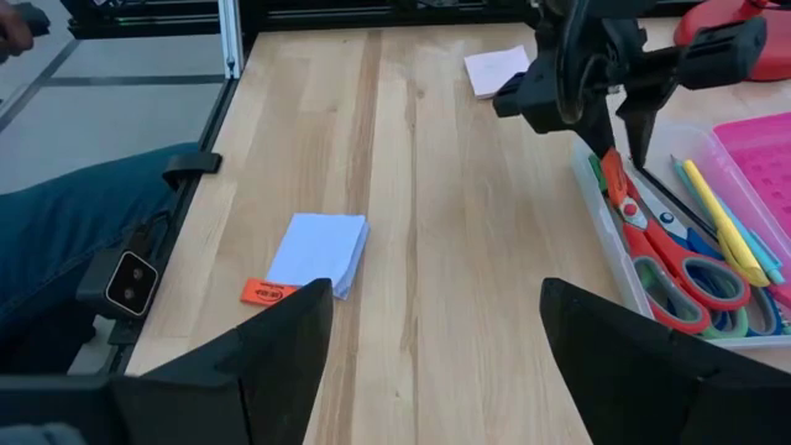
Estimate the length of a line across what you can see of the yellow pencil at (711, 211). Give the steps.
True span ≈ 12.6 cm
Endpoints: (683, 165), (757, 286)
Span in pixels = sqrt((757 - 683)^2 + (286 - 165)^2) = 142 px
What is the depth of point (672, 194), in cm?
37.0
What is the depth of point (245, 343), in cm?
6.8
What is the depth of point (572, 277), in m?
0.339
